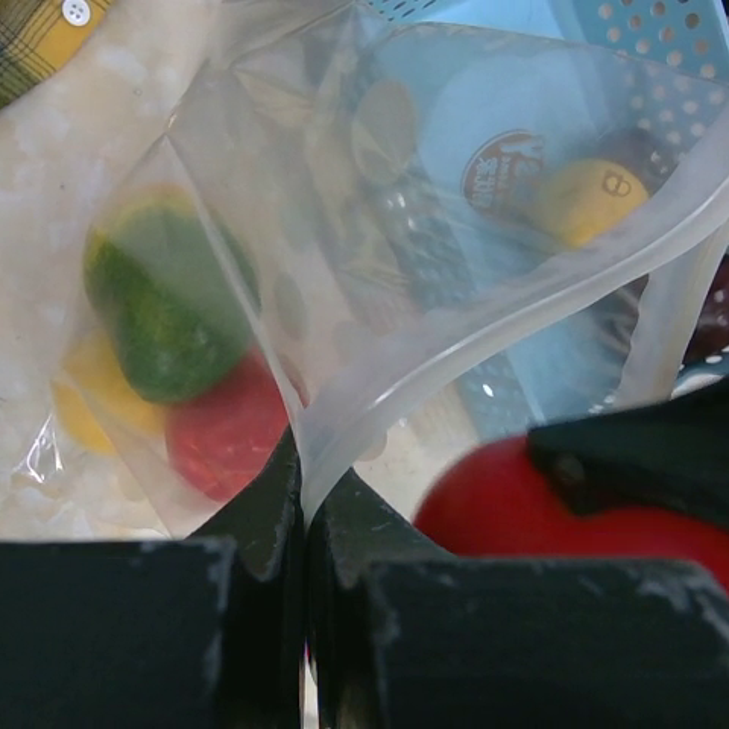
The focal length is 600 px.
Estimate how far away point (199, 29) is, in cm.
31.6
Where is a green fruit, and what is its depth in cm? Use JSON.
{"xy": [160, 295], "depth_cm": 31.0}
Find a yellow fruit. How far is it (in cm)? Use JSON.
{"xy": [93, 368], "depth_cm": 30.8}
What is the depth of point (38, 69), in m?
0.288
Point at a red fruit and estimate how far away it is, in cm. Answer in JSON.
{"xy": [723, 318], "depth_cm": 36.0}
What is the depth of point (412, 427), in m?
0.371
